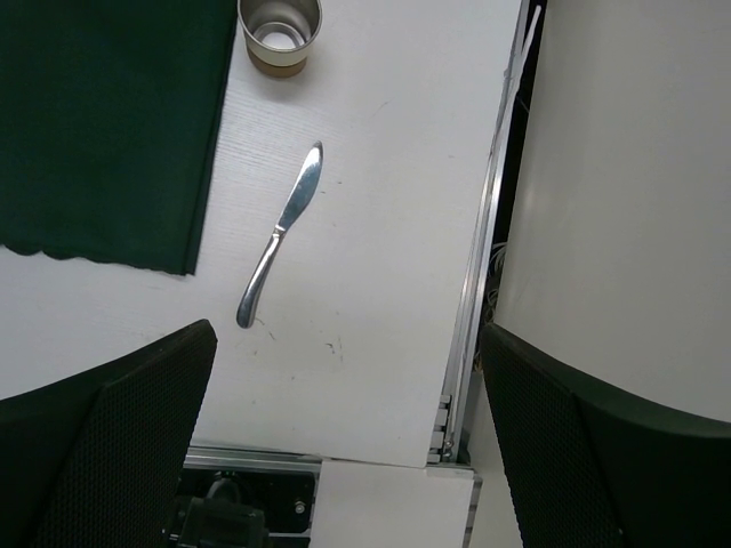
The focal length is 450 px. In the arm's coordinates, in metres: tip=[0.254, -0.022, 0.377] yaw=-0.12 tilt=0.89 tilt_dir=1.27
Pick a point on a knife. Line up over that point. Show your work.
Knife: pixel (308, 179)
Spot straight below the gripper: (291, 290)
Error right in the image: about 0.018 m
Error up in the image: about 0.125 m
Image right, in the arm's axes = (cos(yaw), sin(yaw)) = (cos(-0.12), sin(-0.12)) = (0.993, -0.120)
Image up, in the arm's axes = (-sin(yaw), cos(yaw)) = (0.120, 0.993)
Move = error right * image right + error up * image up = 0.018 * (0.993, -0.120) + 0.125 * (0.120, 0.993) = (0.033, 0.122) m
New position = tip + move = (0.254, -0.022) + (0.033, 0.122) = (0.287, 0.100) m
Length of the move = sqrt(0.033^2 + 0.122^2) = 0.126 m
Lined up before the move (within 0.02 m)? 0.126 >= 0.02, so no
